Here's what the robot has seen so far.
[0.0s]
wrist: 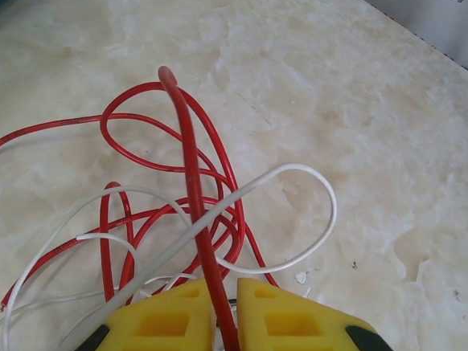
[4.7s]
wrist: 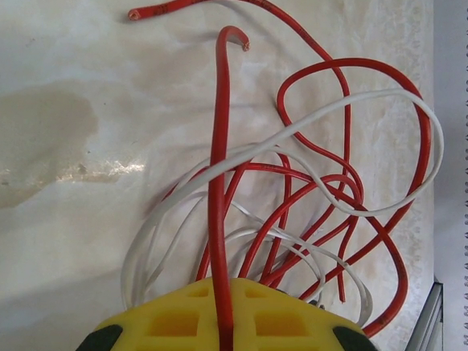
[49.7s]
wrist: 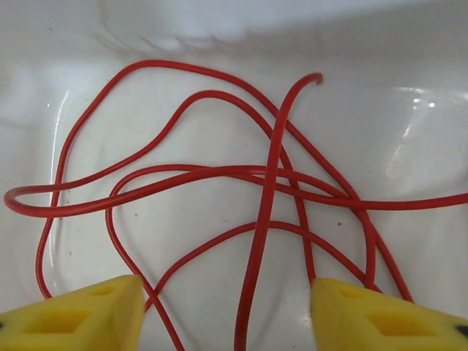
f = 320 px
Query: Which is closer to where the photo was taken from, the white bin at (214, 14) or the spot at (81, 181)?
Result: The white bin at (214, 14).
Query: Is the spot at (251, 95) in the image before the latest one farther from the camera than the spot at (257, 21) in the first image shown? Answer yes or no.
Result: No.
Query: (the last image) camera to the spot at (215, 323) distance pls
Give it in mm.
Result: 146 millimeters.
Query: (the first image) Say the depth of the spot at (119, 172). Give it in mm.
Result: 185 millimeters.
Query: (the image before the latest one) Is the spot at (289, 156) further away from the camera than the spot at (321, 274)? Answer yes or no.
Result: No.
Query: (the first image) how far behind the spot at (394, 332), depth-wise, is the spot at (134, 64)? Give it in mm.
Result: 36 millimeters.
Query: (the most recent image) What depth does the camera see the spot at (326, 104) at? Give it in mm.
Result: 125 millimeters.
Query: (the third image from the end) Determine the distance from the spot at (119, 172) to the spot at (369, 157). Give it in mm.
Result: 206 millimeters.
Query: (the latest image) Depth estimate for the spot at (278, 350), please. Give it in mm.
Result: 137 millimeters.
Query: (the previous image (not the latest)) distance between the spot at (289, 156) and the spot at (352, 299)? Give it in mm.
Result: 153 millimeters.
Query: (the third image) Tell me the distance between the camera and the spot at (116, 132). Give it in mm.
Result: 159 millimeters.
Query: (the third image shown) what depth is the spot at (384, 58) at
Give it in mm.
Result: 109 millimeters.
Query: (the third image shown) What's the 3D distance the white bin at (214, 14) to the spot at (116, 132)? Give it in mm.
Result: 84 millimeters.
